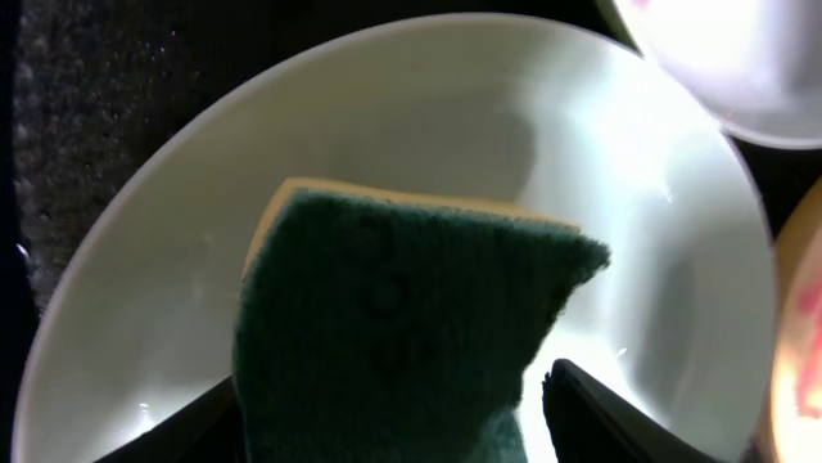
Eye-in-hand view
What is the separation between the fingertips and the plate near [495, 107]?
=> 68 mm.
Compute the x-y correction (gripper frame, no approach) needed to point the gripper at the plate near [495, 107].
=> 21 mm right, 55 mm up.
